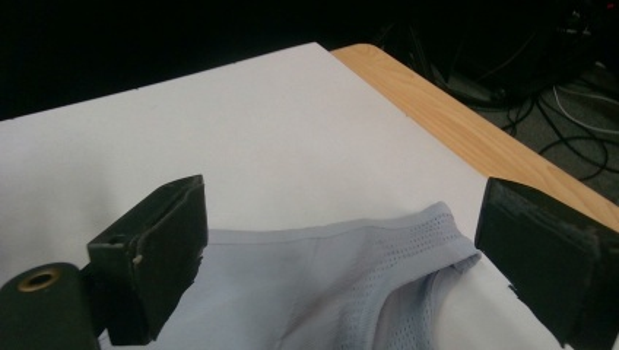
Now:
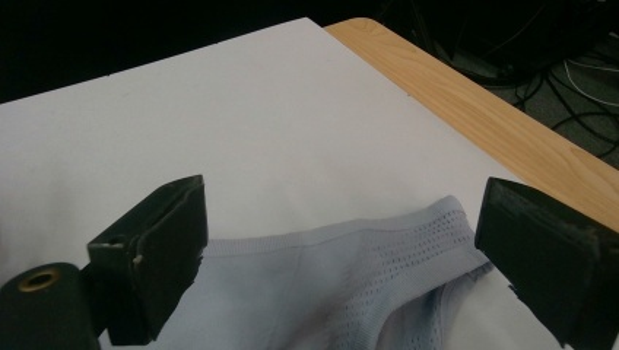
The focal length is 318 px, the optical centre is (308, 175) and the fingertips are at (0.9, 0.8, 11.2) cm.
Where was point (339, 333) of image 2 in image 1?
[347, 309]
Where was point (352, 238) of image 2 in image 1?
[359, 232]
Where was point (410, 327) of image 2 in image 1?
[406, 310]
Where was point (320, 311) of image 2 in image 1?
[330, 290]
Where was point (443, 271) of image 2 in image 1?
[433, 262]
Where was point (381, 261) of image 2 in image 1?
[383, 252]
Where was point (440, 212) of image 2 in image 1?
[432, 214]
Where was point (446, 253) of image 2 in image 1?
[436, 247]
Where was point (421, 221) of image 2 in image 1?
[416, 221]
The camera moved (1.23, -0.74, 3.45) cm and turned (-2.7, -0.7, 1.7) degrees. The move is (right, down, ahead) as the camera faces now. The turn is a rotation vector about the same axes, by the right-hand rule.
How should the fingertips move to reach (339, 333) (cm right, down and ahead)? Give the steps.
In image 1: (347, 309)
Lens distortion: small
Corrected for the turn = (347, 309) rotated by (2.7, 0.7, -1.7) degrees = (354, 291)
Parallax in y = 291 - 333 = -42 px
Pixels from centre = 291 - 175 = 116 px
Depth = (focal length * move down - pixels from centre * move ahead) / parallax = (318 * (-0.74) - 116 * 3.45) / (-42) = (-235.32 - 400.2) / (-42) = -635.52 / (-42) = 15.1 cm
Right of the camera = (x - centre x) * depth / focal length = (339 - 308) * 15.1 / 318 = 1.5 cm
Down from the camera = (y - centre y) * depth / focal length = (333 - 175) * 15.1 / 318 = 7.5 cm
Offset = (right, down, depth) - fingertips = (1.5, 7.5, 15.1) - (0.9, 0.8, 11.2) = (0.6, 6.7, 3.9) cm
Between the fingers? no
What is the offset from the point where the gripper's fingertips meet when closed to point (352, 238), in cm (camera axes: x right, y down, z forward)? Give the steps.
In image 1: (359, 232)
Lens distortion: small
Corrected for the turn = (359, 232) rotated by (2.7, 0.7, -1.7) degrees = (364, 215)
Parallax in y = 215 - 238 = -23 px
Pixels from centre = 215 - 175 = 40 px
Depth = (focal length * move down - pixels from centre * move ahead) / parallax = (318 * (-0.74) - 40 * 3.45) / (-23) = (-235.32 - 138) / (-23) = -373.32 / (-23) = 16.2 cm
Right of the camera = (x - centre x) * depth / focal length = (352 - 308) * 16.2 / 318 = 2.2 cm
Down from the camera = (y - centre y) * depth / focal length = (238 - 175) * 16.2 / 318 = 3.2 cm
Offset = (right, down, depth) - fingertips = (2.2, 3.2, 16.2) - (0.9, 0.8, 11.2) = (1.3, 2.4, 5.0) cm
Between the fingers? no
